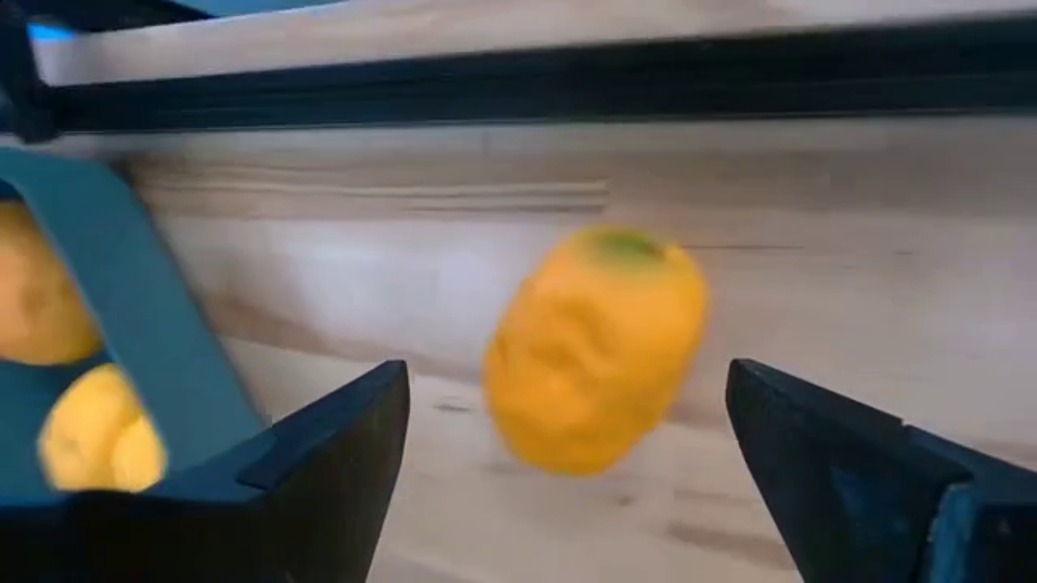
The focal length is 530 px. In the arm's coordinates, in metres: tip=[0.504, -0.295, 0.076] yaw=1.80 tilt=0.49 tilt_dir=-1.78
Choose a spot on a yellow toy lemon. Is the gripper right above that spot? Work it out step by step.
Yellow toy lemon: at (600, 329)
Going straight down, the gripper lands at: (608, 357)
Offset right in the picture ≈ -0.003 m
Offset up in the picture ≈ 0.007 m
Picture right, in the arm's axes = (cos(yaw), sin(yaw)) = (cos(1.80), sin(1.80)) = (-0.227, 0.974)
Picture up, in the arm's axes = (-sin(yaw), cos(yaw)) = (-0.974, -0.227)
Move = offset right * picture right + offset up * picture up = -0.003 * (-0.227, 0.974) + 0.007 * (-0.974, -0.227) = (-0.006, -0.005) m
Target = tip + move = (0.504, -0.295) + (-0.006, -0.005) = (0.498, -0.300) m
Length of the move = sqrt((-0.006)^2 + (-0.005)^2) = 0.008 m
Lined up (within 0.02 m)? 0.008 < 0.02, so yes
